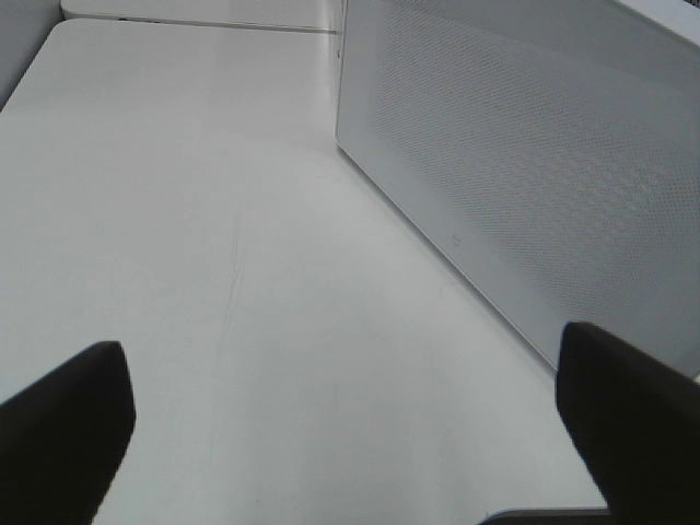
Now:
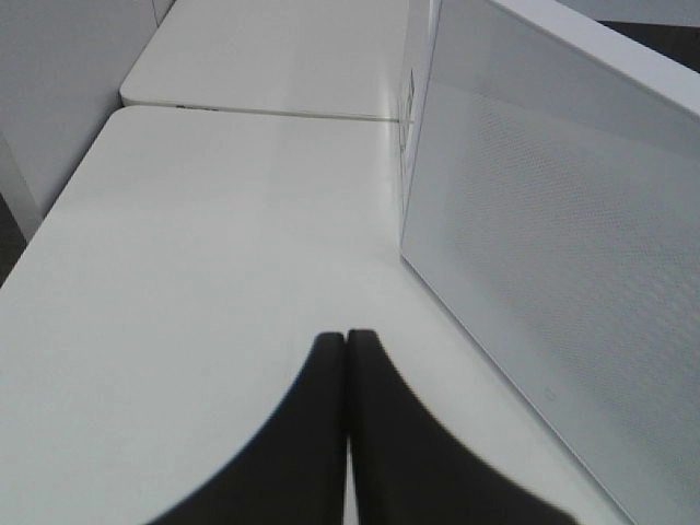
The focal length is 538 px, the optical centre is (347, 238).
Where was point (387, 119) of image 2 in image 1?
[326, 31]
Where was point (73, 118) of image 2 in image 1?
[16, 27]
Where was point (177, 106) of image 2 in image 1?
[119, 19]
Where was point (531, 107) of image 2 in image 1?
out of view
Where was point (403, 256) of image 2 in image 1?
[339, 146]
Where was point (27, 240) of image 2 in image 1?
out of view
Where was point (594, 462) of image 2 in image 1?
[493, 295]
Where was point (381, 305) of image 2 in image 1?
[318, 188]
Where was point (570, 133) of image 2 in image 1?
out of view
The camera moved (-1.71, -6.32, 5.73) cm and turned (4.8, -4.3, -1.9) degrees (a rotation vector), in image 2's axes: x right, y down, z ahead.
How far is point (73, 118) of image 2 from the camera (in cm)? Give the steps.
Same point in image 1: (16, 27)
Lens distortion: small
Corrected for the turn = (16, 27) rotated by (-4.8, 4.3, 1.9) degrees = (84, 75)
Parallax in y = 75 - 118 = -43 px
Pixels from centre = 75 - 238 = -163 px
Depth = (focal length * move down - pixels from centre * move ahead) / parallax = (538 * (-6.32) - (-163) * 5.73) / (-43) = (-3400.16 - (-933.99)) / (-43) = -2466.17 / (-43) = 57.4 cm
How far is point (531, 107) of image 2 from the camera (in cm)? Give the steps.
Same point in image 1: out of view, so can't triangulate
Depth by eye ~ 30.6 cm
